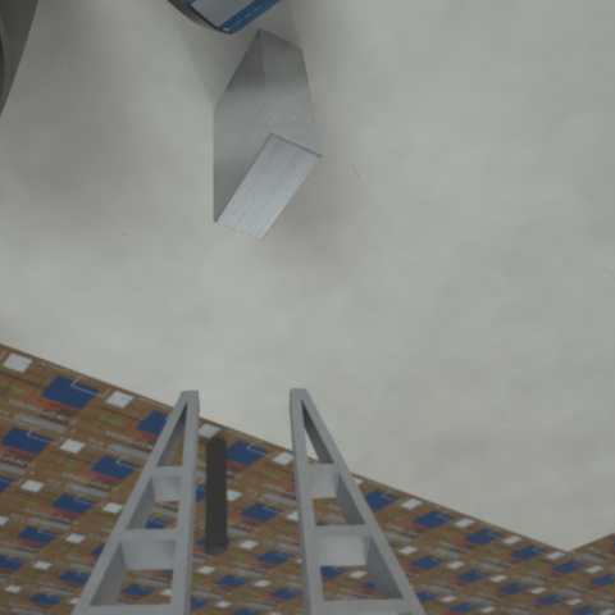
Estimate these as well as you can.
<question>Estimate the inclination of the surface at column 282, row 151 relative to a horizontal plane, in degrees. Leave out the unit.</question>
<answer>0</answer>
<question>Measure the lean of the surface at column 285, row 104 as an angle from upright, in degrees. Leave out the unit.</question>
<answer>0</answer>
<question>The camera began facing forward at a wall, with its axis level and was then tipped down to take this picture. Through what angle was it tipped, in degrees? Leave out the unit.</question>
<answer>42</answer>
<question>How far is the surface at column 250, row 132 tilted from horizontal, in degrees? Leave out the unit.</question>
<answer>90</answer>
